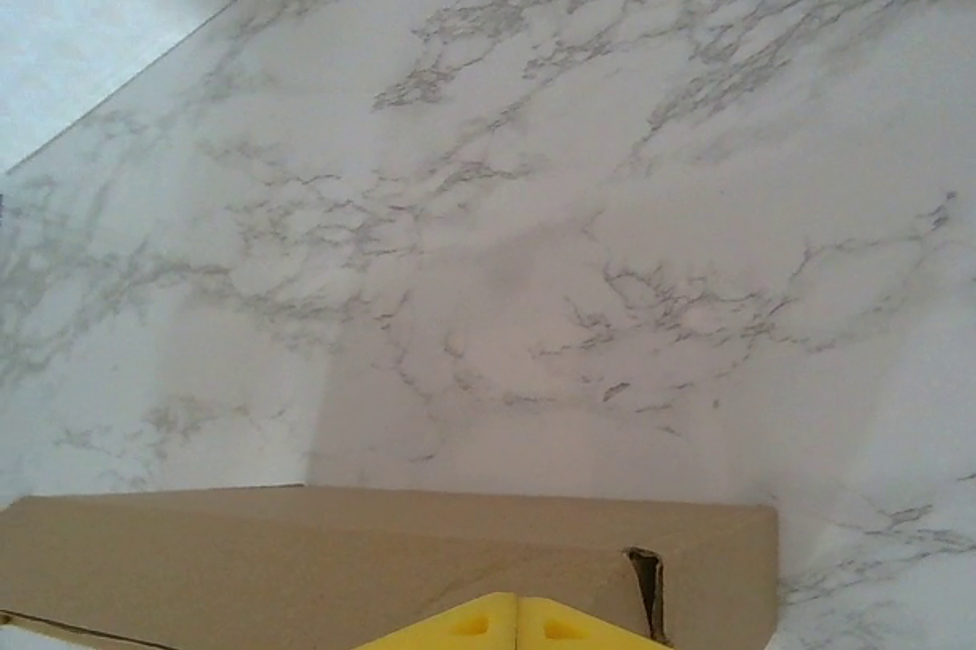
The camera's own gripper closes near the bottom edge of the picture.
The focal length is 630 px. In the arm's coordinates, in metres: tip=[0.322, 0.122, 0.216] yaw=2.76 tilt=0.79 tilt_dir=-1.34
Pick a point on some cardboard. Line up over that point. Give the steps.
Cardboard: pixel (665, 572)
Spot straight below the gripper: (643, 589)
Gap right in the picture: about 0.005 m
Gap up in the picture: about 0.004 m
Picture right, in the arm's axes = (cos(yaw), sin(yaw)) = (cos(2.76), sin(2.76)) = (-0.928, 0.372)
Picture up, in the arm's axes = (-sin(yaw), cos(yaw)) = (-0.372, -0.928)
Move = gap right * picture right + gap up * picture up = 0.005 * (-0.928, 0.372) + 0.004 * (-0.372, -0.928) = (-0.006, -0.002) m
Goal = tip + move = (0.322, 0.122) + (-0.006, -0.002) = (0.316, 0.120) m
Distance to move = sqrt((-0.006)^2 + (-0.002)^2) = 0.006 m
Lined up to begin with (within 0.02 m)? 0.006 < 0.02, so yes
